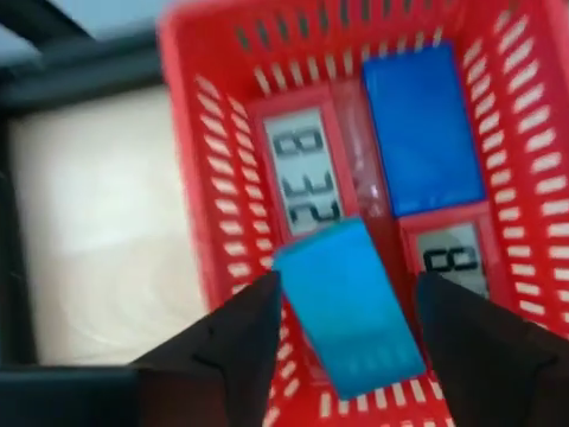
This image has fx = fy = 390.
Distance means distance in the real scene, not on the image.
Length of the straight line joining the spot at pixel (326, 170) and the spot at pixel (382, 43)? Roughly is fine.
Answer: A straight line from the spot at pixel (326, 170) to the spot at pixel (382, 43) would be 5 cm long.
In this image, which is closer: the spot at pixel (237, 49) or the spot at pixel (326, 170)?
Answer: Depth-wise, of the spot at pixel (237, 49) and the spot at pixel (326, 170), the nearer is the spot at pixel (237, 49).
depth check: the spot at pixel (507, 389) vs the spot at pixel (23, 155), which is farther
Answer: Out of the spot at pixel (507, 389) and the spot at pixel (23, 155), the one further from the camera is the spot at pixel (23, 155).
